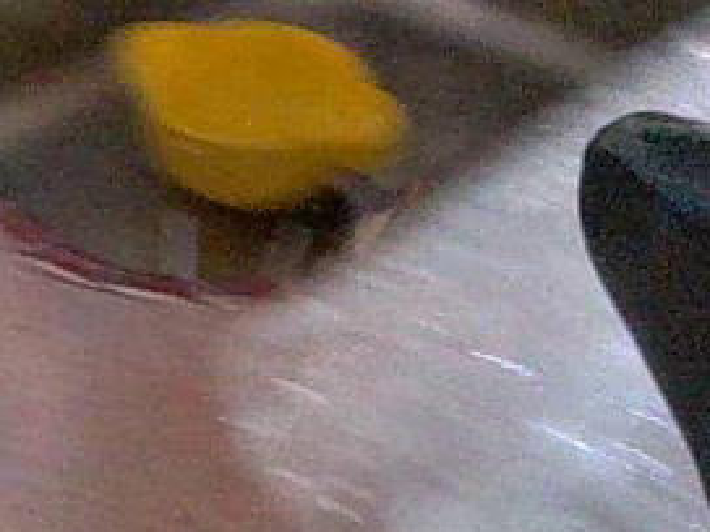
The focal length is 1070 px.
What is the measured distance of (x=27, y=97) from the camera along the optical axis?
485 millimetres

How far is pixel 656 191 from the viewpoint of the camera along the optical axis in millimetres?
94

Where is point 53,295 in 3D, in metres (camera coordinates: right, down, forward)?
(-0.064, 0.006, 0.217)

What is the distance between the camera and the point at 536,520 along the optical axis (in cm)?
15.5

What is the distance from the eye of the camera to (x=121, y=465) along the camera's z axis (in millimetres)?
189

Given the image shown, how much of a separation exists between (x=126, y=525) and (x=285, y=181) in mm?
290

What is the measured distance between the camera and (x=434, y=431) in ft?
0.54

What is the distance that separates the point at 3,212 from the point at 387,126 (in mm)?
258

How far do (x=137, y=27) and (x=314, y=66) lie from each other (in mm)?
108

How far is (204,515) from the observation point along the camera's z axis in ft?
0.60

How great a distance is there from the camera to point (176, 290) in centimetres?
22.0

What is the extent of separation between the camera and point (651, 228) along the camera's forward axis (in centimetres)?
9.5

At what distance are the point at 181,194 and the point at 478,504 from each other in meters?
0.34

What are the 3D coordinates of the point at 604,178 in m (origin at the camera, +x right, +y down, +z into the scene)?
(0.023, -0.009, 0.104)

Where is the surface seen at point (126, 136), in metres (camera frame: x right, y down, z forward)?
(-0.111, -0.062, 0.491)

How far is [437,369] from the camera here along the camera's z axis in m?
0.17
